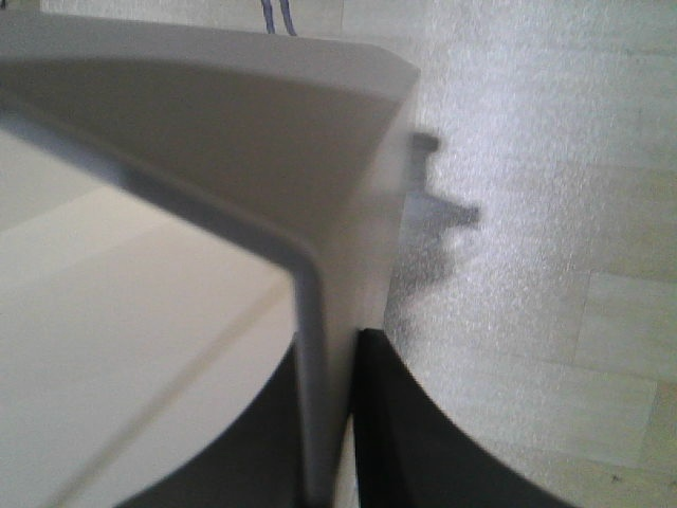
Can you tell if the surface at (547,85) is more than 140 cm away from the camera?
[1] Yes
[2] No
2

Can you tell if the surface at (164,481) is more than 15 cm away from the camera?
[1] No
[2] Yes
1

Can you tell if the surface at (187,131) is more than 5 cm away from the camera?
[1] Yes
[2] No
1

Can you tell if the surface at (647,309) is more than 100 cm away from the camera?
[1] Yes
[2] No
2

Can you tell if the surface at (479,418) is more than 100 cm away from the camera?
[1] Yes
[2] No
2

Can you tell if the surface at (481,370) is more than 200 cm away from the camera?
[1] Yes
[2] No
2

